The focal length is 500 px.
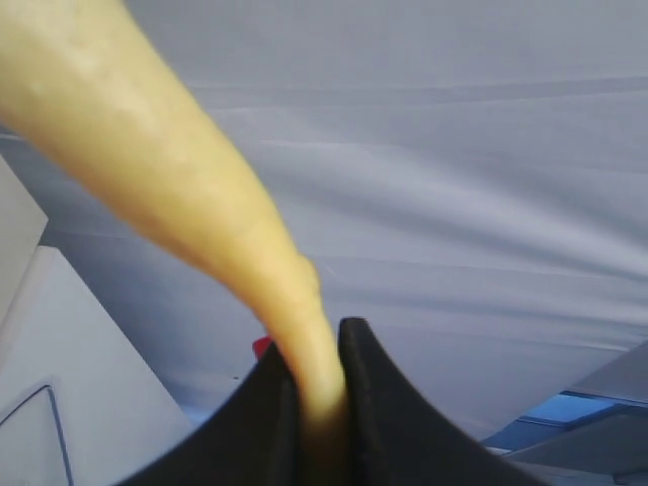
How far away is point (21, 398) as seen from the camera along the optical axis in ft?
1.923

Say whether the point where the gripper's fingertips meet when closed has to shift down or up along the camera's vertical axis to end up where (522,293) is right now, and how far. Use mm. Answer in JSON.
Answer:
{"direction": "down", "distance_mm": 83}

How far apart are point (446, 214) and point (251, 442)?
629 mm

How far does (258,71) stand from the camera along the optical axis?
1.631 ft

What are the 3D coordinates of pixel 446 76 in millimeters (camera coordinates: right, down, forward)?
(119, -142, 483)

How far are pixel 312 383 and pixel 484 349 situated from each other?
1.043 meters

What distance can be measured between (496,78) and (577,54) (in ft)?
0.228

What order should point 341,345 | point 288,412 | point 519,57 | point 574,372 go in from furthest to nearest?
point 574,372 → point 519,57 → point 341,345 → point 288,412

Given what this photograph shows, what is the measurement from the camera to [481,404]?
1340 mm

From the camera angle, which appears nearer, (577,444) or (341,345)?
(341,345)

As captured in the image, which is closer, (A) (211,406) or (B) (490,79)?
(B) (490,79)

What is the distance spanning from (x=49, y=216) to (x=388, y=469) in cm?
84.0

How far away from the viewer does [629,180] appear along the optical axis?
0.580 meters

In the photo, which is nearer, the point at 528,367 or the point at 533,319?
the point at 533,319

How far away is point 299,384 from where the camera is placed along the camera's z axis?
0.289ft

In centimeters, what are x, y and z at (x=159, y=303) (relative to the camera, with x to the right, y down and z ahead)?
(-33.0, 16.1, 101.5)

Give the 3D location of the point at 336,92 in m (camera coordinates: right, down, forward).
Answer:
(0.014, -0.134, 0.511)

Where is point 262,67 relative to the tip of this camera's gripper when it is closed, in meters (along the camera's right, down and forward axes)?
(-0.058, -0.186, 0.373)

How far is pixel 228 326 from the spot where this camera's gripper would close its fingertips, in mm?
1007

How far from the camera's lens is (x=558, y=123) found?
51.8cm

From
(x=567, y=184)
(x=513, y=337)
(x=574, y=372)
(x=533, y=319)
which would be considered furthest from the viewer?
(x=574, y=372)

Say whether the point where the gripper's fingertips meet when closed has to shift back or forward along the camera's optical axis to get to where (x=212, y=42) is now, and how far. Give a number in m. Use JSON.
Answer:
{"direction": "forward", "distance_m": 0.352}

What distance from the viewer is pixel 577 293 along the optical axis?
81.3cm

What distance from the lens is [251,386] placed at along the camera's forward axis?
0.086 metres

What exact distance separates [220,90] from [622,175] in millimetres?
459

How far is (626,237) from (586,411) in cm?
210.6

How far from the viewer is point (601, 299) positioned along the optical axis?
0.819 metres
